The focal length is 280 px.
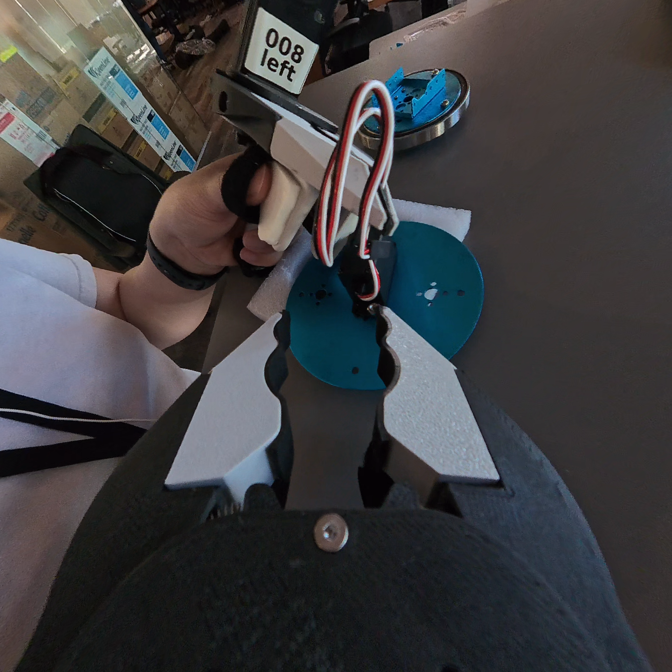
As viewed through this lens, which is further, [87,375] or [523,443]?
[87,375]

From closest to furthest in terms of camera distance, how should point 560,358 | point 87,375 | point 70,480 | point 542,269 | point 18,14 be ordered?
point 560,358, point 542,269, point 70,480, point 87,375, point 18,14

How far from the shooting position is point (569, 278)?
151 mm

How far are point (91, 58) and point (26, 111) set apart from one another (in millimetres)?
839

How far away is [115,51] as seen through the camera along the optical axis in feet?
7.794

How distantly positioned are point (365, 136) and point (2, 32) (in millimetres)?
3015

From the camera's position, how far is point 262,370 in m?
0.094

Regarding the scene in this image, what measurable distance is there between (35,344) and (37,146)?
262.8 cm

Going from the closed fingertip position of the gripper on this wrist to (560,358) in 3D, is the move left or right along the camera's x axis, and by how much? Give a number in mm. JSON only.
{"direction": "right", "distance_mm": 111}

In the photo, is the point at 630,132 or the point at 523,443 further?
the point at 630,132

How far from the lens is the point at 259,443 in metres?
0.070

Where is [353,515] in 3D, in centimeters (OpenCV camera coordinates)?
(0.3, 3.3, 5.2)

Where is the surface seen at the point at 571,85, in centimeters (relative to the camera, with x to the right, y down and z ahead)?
(17.6, -18.8, 21.1)

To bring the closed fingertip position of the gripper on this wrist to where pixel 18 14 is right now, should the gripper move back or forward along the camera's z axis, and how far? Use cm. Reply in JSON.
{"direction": "forward", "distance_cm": 163.4}

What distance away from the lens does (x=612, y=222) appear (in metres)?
0.157

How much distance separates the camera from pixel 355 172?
4.33 inches

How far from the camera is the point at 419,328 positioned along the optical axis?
0.501ft

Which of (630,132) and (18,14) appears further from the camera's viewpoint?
(18,14)

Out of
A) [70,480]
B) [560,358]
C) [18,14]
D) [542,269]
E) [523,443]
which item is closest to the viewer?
[523,443]

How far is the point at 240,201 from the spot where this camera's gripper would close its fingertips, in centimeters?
7.8

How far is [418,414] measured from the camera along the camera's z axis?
78 mm

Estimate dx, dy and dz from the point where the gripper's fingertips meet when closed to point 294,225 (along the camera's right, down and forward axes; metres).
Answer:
(-0.020, -0.043, -0.011)

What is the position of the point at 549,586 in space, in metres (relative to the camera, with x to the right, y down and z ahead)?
(0.033, 0.039, 0.044)

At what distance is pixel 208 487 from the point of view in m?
0.062

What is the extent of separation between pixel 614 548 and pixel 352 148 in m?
0.209

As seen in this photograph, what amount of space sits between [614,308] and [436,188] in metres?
0.137

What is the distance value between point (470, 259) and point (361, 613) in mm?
164
